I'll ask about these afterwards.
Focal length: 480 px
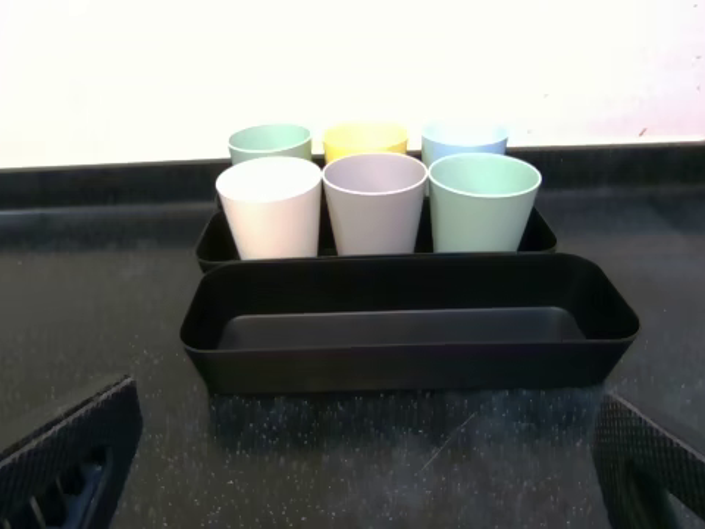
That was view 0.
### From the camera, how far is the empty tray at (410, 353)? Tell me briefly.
Roughly 27.6 centimeters from the viewpoint.

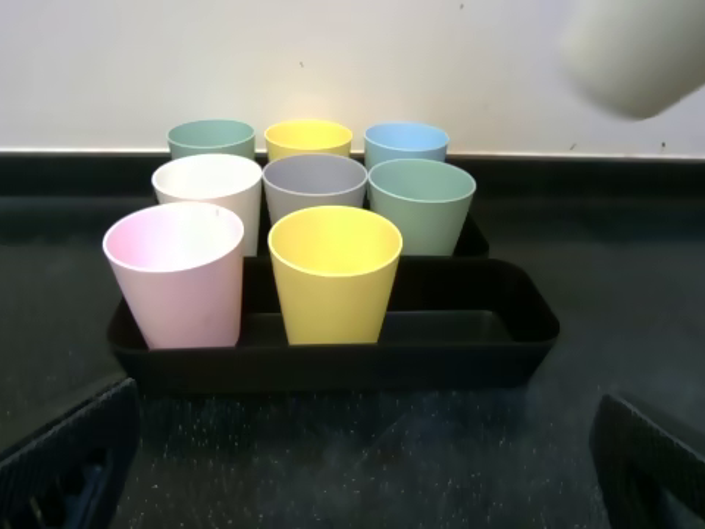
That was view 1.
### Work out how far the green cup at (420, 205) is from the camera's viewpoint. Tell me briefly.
Maybe 33.4 centimeters.

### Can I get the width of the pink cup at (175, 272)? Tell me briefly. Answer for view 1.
Somewhere near 6.7 centimeters.

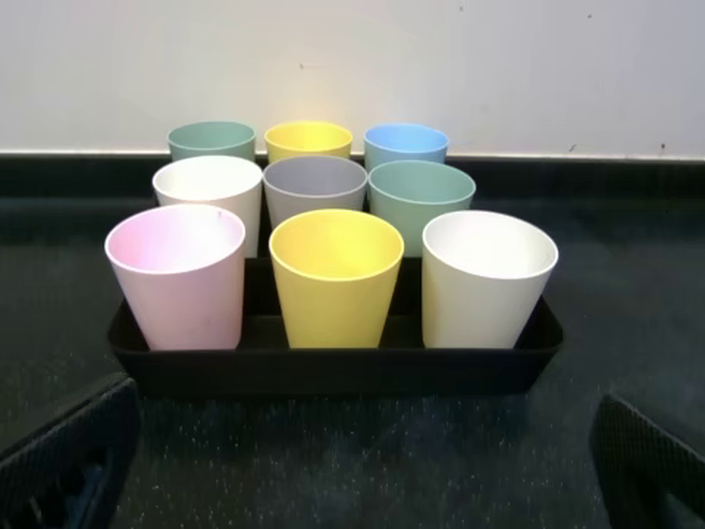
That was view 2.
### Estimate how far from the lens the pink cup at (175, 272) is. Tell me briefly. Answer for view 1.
Estimated at 24.2 centimeters.

